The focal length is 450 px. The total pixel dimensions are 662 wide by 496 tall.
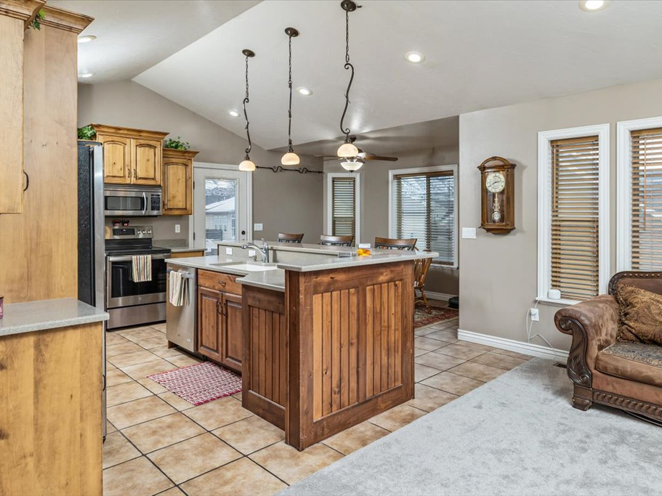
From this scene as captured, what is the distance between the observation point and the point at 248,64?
16.6 feet

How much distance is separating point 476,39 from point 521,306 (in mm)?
2488

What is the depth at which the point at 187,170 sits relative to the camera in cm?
632

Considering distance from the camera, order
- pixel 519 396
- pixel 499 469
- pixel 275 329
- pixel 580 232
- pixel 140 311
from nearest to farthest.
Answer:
pixel 499 469 < pixel 275 329 < pixel 519 396 < pixel 580 232 < pixel 140 311

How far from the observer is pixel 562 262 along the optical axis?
4160mm

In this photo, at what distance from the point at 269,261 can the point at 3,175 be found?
2.83m

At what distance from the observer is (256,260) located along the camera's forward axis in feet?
15.1

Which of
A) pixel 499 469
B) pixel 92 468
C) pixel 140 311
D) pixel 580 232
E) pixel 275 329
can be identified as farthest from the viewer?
pixel 140 311

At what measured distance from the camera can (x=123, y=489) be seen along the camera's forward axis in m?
2.21

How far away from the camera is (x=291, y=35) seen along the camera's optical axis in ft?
13.9

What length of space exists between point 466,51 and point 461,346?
9.34 feet

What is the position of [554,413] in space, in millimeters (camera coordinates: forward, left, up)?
(3026, -1503, -1116)

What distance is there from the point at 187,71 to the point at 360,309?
4.27 metres

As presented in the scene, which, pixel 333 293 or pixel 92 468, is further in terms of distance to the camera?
pixel 333 293

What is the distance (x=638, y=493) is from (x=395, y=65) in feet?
11.9

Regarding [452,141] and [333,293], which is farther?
[452,141]

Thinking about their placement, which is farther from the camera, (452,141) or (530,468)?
(452,141)

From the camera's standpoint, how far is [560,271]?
13.7 ft

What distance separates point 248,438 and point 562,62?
11.8 ft

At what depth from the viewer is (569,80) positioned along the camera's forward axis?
3775 mm

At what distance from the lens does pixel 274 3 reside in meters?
3.90

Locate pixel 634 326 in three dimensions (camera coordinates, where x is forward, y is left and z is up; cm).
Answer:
(322, -218, -56)

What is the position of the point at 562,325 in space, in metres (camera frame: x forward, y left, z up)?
(3.09, -1.60, -0.54)
